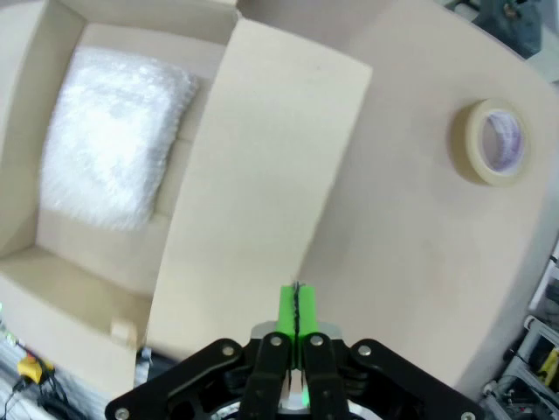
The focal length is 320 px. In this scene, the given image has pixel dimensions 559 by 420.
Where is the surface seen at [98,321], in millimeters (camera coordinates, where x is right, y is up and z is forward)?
(-210, -120, 303)

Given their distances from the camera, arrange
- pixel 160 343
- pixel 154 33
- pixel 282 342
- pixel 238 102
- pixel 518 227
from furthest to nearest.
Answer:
pixel 518 227, pixel 154 33, pixel 160 343, pixel 238 102, pixel 282 342

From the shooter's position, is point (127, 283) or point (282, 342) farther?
point (127, 283)

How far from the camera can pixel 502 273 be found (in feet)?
1.27

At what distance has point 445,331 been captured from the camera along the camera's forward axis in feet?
1.32

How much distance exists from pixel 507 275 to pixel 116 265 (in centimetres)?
57.6

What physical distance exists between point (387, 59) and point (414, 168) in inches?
5.47

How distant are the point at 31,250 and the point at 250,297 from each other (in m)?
0.35

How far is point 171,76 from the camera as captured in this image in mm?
294

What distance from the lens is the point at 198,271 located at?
27.9cm

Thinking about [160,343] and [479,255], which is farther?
[479,255]

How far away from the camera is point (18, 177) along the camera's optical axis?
0.31 metres

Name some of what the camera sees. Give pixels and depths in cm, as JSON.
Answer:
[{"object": "roll", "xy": [493, 141], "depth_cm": 35.1}]

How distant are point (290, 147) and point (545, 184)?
418mm

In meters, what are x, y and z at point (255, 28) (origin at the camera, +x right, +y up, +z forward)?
(-0.021, 0.161, 0.234)

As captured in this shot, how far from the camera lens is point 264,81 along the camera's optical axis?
0.796ft

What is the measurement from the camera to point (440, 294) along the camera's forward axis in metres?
0.39

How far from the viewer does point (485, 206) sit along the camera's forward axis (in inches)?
14.46
